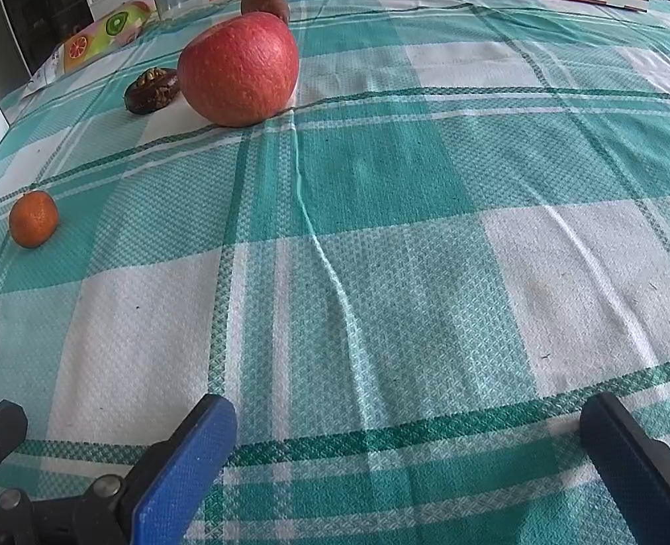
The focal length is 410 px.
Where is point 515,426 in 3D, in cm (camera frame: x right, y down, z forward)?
(4.8, 4.3, 9.8)

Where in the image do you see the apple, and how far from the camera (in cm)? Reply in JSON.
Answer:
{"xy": [238, 68], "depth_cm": 17.6}

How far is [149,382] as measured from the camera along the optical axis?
0.126 meters

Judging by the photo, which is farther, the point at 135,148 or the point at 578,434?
the point at 135,148

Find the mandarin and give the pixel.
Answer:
(33, 219)

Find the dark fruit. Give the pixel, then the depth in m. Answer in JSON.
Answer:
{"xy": [151, 90], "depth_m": 0.243}

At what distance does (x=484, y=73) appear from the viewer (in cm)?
21.5

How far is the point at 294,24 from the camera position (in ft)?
1.040

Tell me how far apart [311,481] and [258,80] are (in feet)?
0.565

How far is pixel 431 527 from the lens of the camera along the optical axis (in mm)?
87

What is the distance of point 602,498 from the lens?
79mm

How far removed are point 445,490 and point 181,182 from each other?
174mm

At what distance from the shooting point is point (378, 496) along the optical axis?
0.308 ft

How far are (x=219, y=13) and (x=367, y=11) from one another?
188 millimetres

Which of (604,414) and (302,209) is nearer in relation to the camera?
(604,414)

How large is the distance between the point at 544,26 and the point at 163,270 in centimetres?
33.5

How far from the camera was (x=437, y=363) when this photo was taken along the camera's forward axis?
4.47 inches

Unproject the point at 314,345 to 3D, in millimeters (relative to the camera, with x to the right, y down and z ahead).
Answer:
(-6, 22, 125)

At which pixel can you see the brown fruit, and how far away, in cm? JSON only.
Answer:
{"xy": [264, 2], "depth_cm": 29.9}

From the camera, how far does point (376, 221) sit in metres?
0.152

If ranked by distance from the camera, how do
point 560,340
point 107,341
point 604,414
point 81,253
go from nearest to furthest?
1. point 604,414
2. point 560,340
3. point 107,341
4. point 81,253
